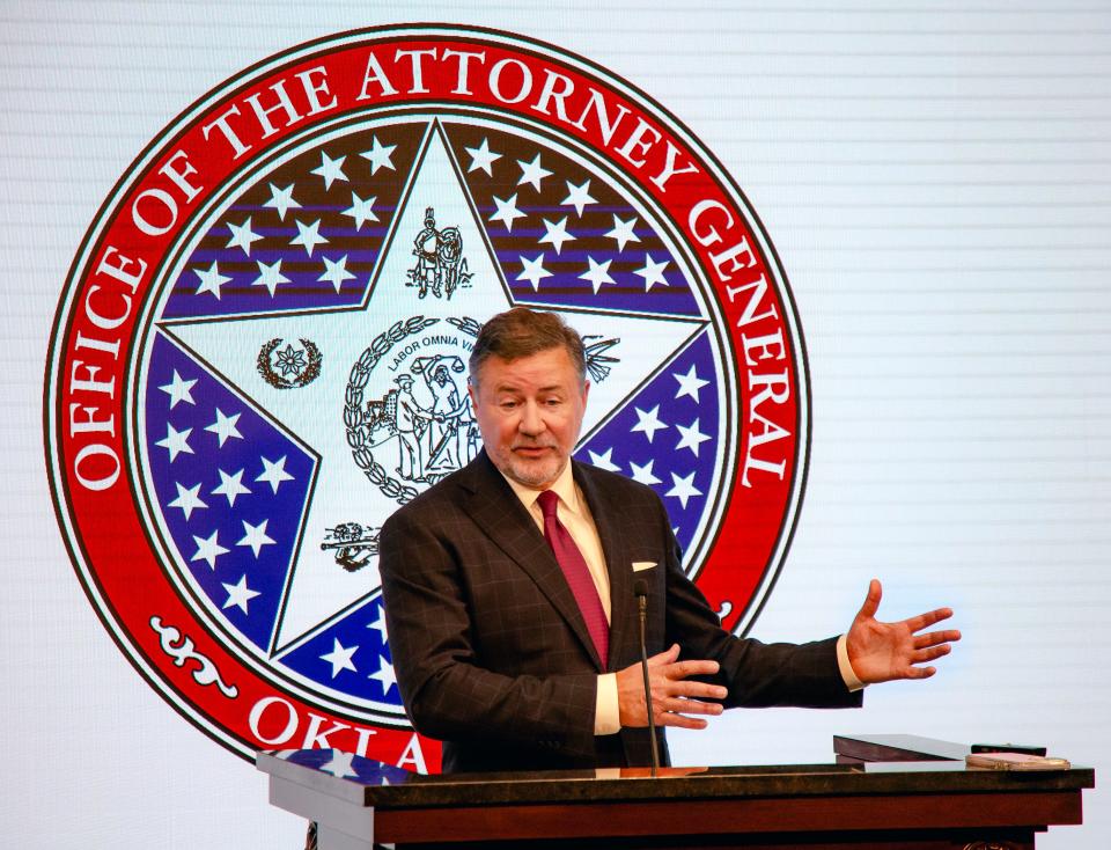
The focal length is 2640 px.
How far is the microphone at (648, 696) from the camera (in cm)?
415.2
